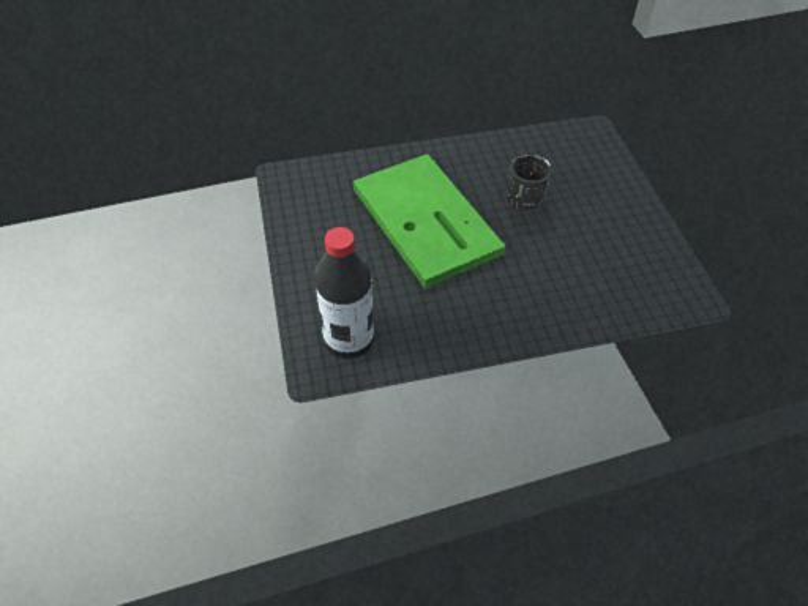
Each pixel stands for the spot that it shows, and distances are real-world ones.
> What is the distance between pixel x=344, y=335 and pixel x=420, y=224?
23.1 cm
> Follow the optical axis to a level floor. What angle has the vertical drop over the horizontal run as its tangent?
53°
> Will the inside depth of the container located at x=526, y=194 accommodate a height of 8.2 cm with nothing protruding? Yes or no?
no
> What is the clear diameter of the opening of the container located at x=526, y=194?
5.1 cm
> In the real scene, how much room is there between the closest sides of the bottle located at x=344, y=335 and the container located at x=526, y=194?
29.1 cm
